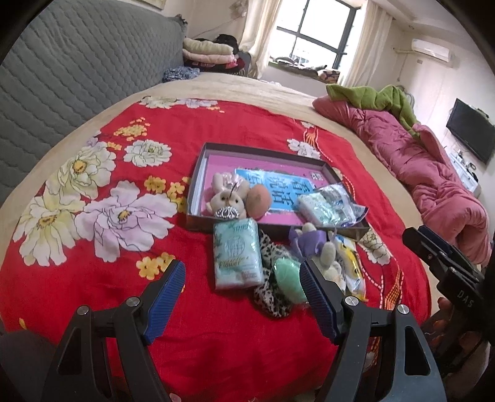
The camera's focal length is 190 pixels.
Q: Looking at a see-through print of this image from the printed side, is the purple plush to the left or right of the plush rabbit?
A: Right.
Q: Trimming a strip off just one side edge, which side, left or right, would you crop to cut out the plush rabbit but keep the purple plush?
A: Left.
